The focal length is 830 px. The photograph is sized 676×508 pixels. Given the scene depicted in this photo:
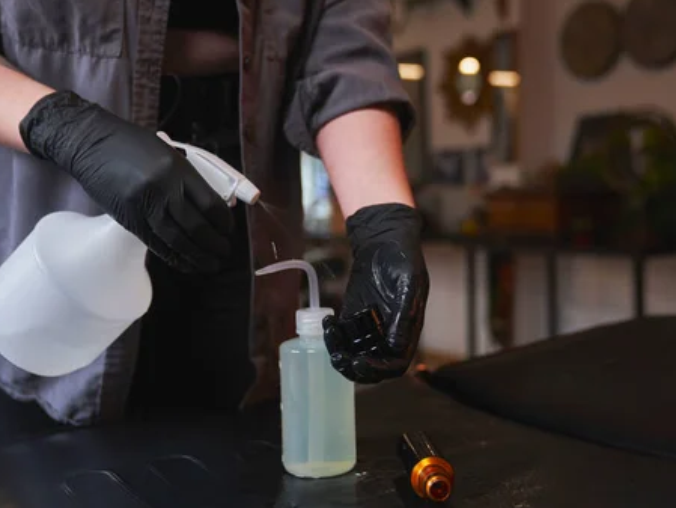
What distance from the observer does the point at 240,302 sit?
2.90ft

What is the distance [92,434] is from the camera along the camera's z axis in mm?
708

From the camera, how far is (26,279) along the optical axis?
2.24ft

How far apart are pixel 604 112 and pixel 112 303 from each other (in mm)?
3008

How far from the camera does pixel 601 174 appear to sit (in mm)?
2924

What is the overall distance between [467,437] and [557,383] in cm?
16

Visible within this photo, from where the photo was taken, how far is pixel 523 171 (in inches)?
135

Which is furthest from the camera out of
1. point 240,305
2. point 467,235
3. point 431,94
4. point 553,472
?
point 431,94

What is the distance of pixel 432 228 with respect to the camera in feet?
12.5

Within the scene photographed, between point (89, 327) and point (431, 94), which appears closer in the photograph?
point (89, 327)

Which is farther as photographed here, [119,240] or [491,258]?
[491,258]

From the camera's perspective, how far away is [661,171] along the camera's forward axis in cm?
274

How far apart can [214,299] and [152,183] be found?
0.95ft

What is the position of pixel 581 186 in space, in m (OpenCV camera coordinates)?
(0.87, -0.24, 2.93)

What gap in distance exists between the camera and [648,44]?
3138 millimetres

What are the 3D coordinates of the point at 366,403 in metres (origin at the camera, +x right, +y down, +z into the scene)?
(0.03, 0.14, 0.80)

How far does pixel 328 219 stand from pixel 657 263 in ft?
5.58

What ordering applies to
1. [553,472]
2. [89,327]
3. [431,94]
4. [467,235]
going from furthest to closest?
[431,94], [467,235], [89,327], [553,472]

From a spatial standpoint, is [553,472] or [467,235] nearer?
[553,472]

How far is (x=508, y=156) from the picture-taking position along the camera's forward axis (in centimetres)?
370

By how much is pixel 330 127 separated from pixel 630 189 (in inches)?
85.9

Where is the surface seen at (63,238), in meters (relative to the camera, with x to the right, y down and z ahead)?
(-0.22, -0.01, 0.67)

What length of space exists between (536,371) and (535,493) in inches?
11.8
